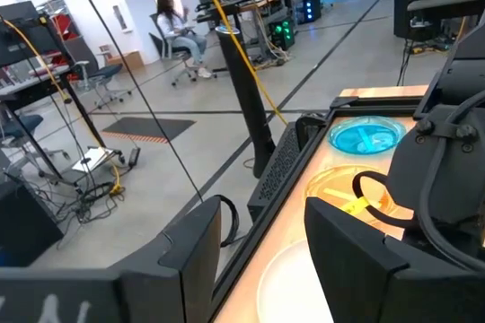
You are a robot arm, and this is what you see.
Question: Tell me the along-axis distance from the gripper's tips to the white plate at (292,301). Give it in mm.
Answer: Approximately 192 millimetres

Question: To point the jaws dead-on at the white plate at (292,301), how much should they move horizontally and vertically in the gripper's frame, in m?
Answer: Right: 0.06 metres and down: 0.24 metres

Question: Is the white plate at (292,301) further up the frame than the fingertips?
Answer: No

